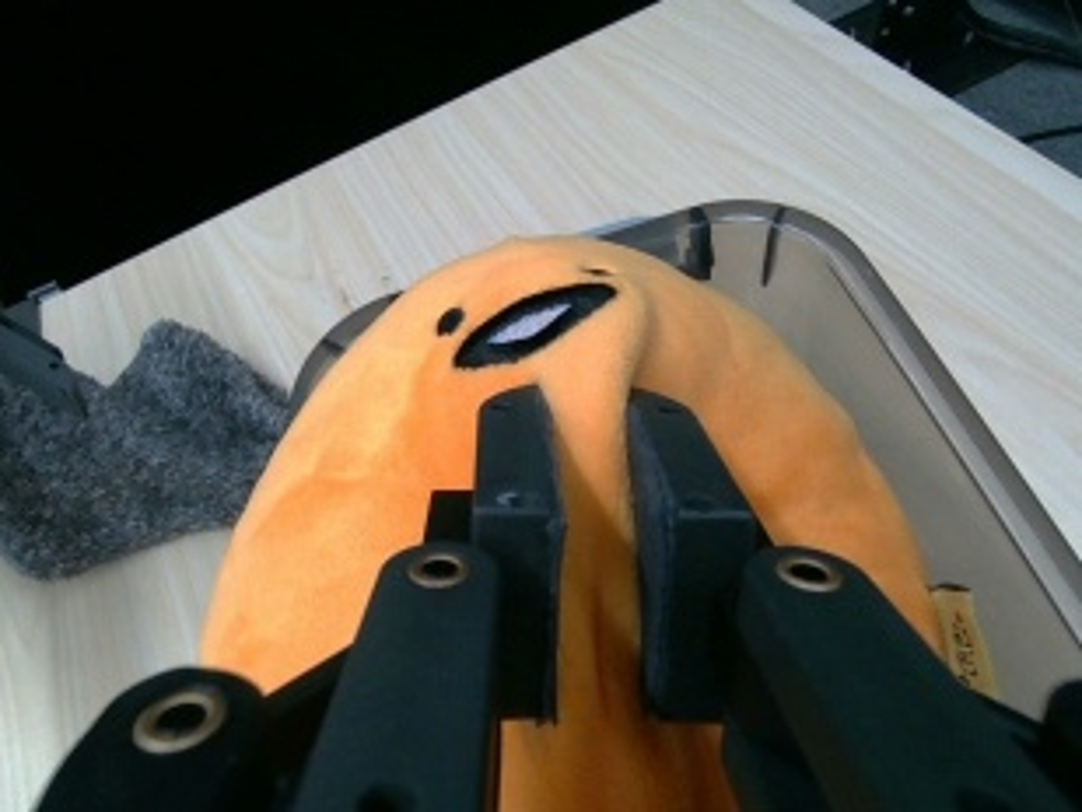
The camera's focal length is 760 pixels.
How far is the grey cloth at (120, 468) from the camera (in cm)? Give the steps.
Actual span ~ 8.0 cm
Endpoints: (92, 378), (145, 548)
Span in pixels = sqrt((145 - 92)**2 + (548 - 378)**2) = 178 px
Depth = focal length * actual span / span in pixels = 760 * 8.0 / 178 = 34.2 cm
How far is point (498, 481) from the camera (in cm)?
7.6
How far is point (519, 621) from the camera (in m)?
0.073
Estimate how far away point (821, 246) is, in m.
0.213
